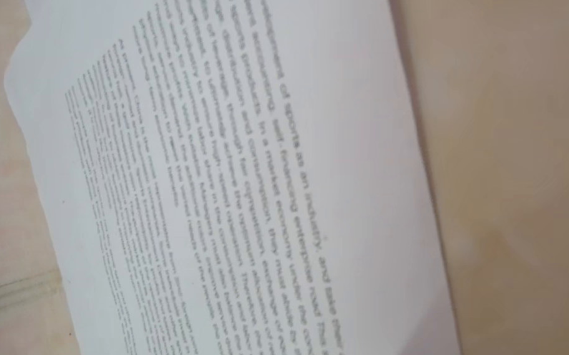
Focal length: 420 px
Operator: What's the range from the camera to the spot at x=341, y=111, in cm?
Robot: 9
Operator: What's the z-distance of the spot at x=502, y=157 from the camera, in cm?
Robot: 6
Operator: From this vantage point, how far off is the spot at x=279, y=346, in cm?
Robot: 13
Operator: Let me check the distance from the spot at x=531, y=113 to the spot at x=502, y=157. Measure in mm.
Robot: 8
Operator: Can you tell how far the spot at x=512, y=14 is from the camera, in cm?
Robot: 6
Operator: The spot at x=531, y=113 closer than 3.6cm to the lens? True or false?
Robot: false
